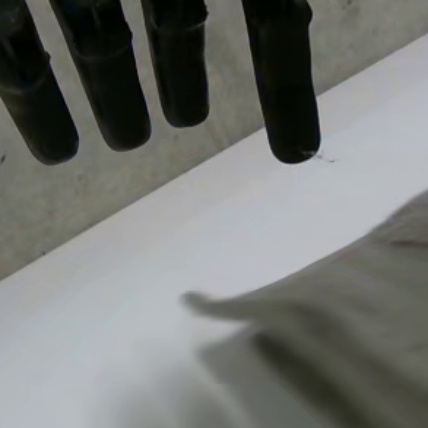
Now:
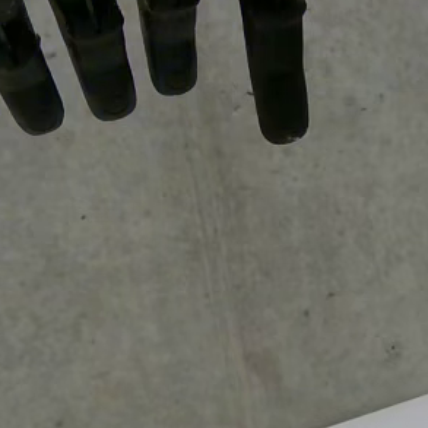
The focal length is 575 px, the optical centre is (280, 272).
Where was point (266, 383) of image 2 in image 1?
[221, 68]
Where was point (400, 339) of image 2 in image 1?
out of view
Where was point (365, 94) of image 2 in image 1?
out of view
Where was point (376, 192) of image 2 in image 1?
out of view
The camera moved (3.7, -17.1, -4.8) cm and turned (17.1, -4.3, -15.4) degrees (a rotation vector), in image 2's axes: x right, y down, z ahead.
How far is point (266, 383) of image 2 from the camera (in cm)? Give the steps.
Match in image 1: (221, 68)
Lens distortion: small
Without the rotation = (221, 68) rotated by (-17.1, 4.3, 15.4) degrees = (297, 244)
Shift in y = 244 − 383 = -139 px
Pixels from centre = 244 − 272 = -28 px
Depth = (focal length × move down − pixels from centre × move ahead) / shift = (575 × (-17.1) − (-28) × (-4.8)) / (-139) = (-9832.5 − 134.4) / (-139) = -9966.9 / (-139) = 71.7 cm
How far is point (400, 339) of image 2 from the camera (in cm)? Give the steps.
Match in image 1: out of view, so can't triangulate
Depth by eye ≈ 77.0 cm
